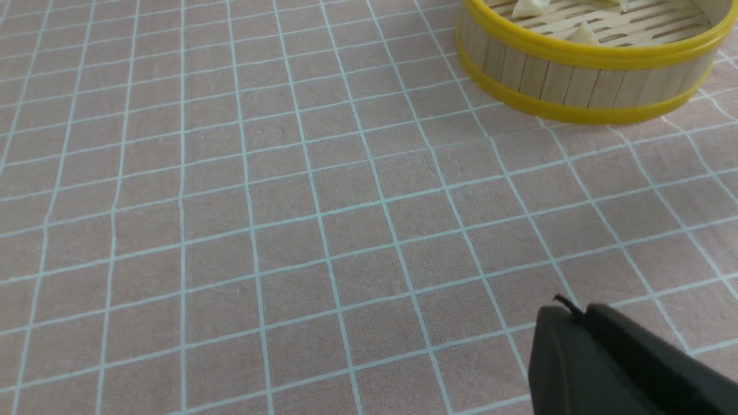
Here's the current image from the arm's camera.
The photo places the spot at pixel <159, 283> at a depth of thirty-five centimetres.
The range from the camera to the spot at pixel <642, 111> is forty-one centimetres.
The direct distance between the spot at pixel <120, 27> and the spot at pixel <154, 163> works out to twenty-two centimetres.
The Euclidean distance from the spot at pixel <642, 111> to the spot at pixel <535, 352> measures thirty-six centimetres.
The estimated depth of the spot at pixel <154, 163> from the camera is forty-two centimetres.
